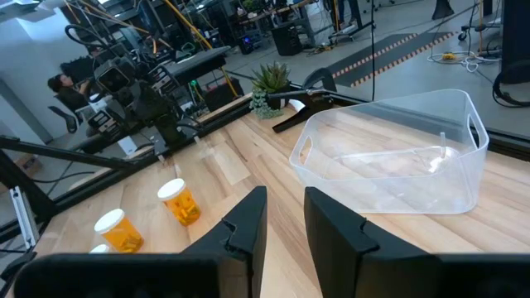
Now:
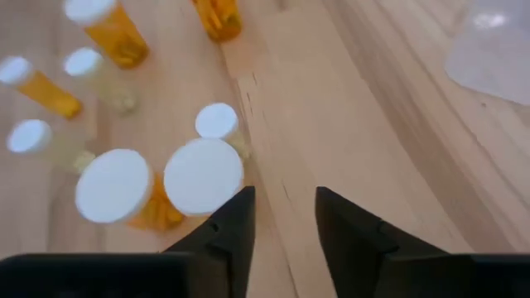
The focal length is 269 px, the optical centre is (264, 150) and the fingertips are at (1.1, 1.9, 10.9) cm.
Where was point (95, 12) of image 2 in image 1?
[110, 224]
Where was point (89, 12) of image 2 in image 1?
[106, 225]
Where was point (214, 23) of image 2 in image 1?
[183, 215]
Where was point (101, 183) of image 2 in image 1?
out of view
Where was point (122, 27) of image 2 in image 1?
[126, 230]
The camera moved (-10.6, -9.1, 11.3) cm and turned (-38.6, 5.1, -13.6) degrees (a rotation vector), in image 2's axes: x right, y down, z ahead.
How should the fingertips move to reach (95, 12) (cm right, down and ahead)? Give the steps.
Match in image 1: (110, 224)
Lens distortion: small
With the camera's turn undone = (110, 224) rotated by (38.6, -5.1, 13.6) degrees = (67, -16)
Shift in x = 67 - 95 = -28 px
Pixels from centre = 67 - 264 = -197 px
Depth = (focal length × move right - pixels from centre × move ahead) / shift = (269 × (-10.6) - (-197) × 11.3) / (-28) = (-2851.4 - (-2226.1)) / (-28) = -625.3 / (-28) = 22.3 cm
Right of the camera ≈ -14.2 cm
Down from the camera ≈ -11.5 cm
Offset = (right, down, depth) - fingertips = (-14.2, -11.5, 22.3) - (1.1, 1.9, 10.9) = (-15.3, -13.4, 11.4) cm
Between the fingers? no
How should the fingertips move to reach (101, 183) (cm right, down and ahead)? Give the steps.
Match in image 1: out of view, so can't triangulate
Depth ≈ 15.4 cm
Right of the camera = (x - centre x) × depth / focal length = (101 - 264) × 15.4 / 269 = -9.3 cm
Down from the camera = (y - centre y) × depth / focal length = (183 - 150) × 15.4 / 269 = 1.9 cm
Offset = (right, down, depth) - fingertips = (-9.3, 1.9, 15.4) - (1.1, 1.9, 10.9) = (-10.4, 0.0, 4.5) cm
Between the fingers? no
